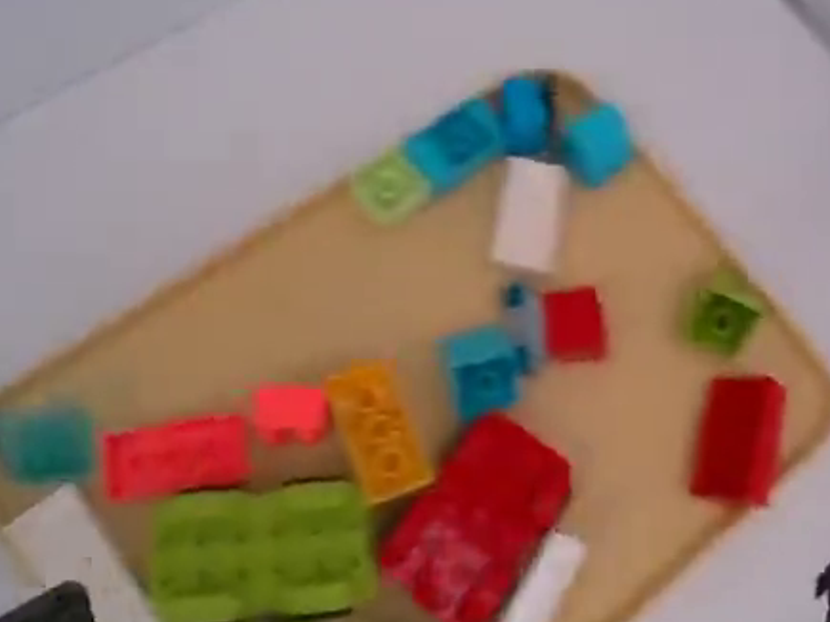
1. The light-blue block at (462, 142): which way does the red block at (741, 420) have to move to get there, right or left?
left
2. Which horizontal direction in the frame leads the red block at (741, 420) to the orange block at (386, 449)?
left
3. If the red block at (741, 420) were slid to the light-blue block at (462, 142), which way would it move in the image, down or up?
up
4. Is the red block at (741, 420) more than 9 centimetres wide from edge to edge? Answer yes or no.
No.
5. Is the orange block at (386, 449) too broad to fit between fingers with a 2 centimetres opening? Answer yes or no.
Yes.
